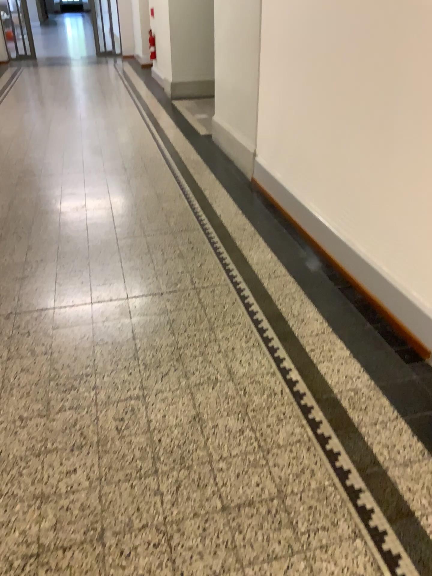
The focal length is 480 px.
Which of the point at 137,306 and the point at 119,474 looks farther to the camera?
the point at 137,306

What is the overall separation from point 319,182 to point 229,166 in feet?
5.92

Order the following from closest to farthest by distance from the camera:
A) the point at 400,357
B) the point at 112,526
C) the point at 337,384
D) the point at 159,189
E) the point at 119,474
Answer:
the point at 112,526
the point at 119,474
the point at 337,384
the point at 400,357
the point at 159,189

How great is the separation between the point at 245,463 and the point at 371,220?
1512 millimetres

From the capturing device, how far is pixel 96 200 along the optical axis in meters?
4.08

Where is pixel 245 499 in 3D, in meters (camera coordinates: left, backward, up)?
(-0.10, -1.65, -0.75)

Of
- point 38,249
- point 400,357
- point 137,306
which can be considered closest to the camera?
point 400,357

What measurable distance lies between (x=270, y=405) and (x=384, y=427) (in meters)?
0.47

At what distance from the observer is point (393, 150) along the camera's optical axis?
2346 mm

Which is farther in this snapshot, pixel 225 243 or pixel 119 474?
pixel 225 243

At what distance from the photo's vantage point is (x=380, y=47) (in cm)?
234

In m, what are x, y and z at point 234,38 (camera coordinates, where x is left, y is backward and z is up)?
(-0.17, -4.28, 2.18)

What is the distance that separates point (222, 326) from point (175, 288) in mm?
479

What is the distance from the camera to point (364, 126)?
8.43ft

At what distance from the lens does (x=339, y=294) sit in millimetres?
2799

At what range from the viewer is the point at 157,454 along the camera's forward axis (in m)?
1.82

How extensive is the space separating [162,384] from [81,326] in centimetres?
65

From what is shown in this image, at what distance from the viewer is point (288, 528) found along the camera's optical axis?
1566mm

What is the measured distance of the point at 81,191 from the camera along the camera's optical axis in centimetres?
427

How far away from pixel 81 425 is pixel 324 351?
3.85 feet

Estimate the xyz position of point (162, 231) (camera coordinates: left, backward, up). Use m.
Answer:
(0.39, -3.54, 0.37)

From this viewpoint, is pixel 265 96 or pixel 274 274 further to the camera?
pixel 265 96

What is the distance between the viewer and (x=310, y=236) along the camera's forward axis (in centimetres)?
339
